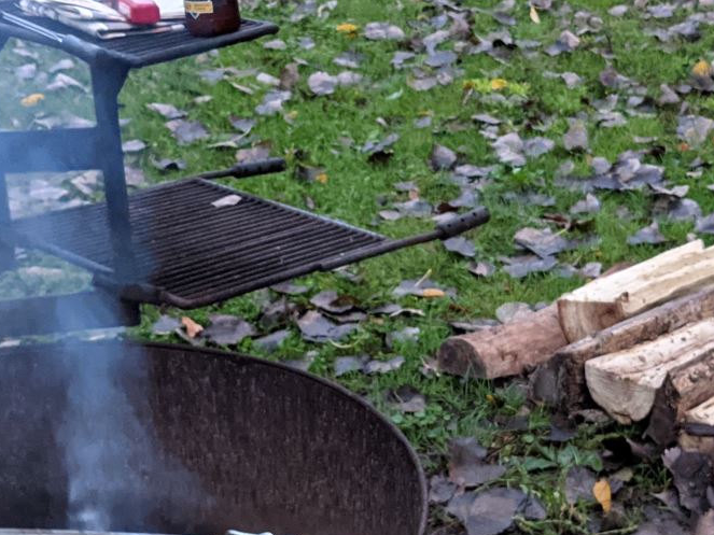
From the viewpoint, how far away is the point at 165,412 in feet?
10.7

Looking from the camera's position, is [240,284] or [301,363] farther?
[301,363]

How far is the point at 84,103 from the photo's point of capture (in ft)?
21.1

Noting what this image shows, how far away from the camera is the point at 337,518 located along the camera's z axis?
308 centimetres

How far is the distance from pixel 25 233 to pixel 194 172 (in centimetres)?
239

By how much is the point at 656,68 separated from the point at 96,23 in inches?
166

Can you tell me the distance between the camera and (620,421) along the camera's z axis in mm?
3933

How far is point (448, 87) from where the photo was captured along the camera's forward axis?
6541mm

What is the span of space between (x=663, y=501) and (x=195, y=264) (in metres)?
1.51

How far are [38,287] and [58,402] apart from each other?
1.79m

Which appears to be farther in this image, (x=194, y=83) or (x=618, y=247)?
(x=194, y=83)

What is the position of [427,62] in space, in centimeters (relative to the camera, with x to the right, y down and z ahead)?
(36, -103, 682)

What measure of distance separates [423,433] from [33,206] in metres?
2.25

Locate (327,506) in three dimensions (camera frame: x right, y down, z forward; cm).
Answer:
(-7, 57, 310)

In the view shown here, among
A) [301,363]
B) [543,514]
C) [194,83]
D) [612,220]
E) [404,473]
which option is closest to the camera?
[404,473]

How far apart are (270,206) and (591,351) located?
108 centimetres

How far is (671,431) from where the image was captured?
12.3 feet

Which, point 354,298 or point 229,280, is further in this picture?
point 354,298

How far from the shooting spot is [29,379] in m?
3.25

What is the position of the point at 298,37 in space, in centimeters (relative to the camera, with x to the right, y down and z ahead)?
(-31, -123, 724)

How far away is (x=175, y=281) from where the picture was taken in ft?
9.82

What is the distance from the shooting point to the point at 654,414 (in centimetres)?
379

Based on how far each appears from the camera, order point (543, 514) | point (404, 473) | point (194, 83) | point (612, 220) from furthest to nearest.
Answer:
1. point (194, 83)
2. point (612, 220)
3. point (543, 514)
4. point (404, 473)
